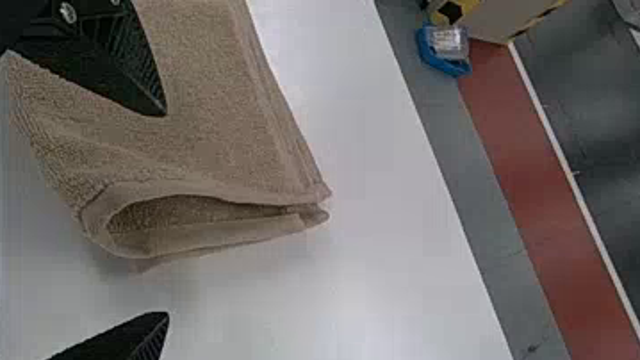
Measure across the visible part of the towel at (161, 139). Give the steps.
Physical size ≈ 18.4 cm
Edges: (53, 185), (278, 91)
Apparent size = sqrt((278 - 53)^2 + (185 - 91)^2) = 244 px
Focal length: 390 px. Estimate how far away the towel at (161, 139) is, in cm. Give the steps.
Depth = focal length * physical size / apparent size = 390 * 18.4 / 244 = 29.4 cm
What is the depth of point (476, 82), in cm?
227.2
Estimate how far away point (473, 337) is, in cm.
38.4
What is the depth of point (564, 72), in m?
3.185
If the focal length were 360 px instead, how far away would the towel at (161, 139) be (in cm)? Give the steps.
Depth = focal length * physical size / apparent size = 360 * 18.4 / 244 = 27.1 cm
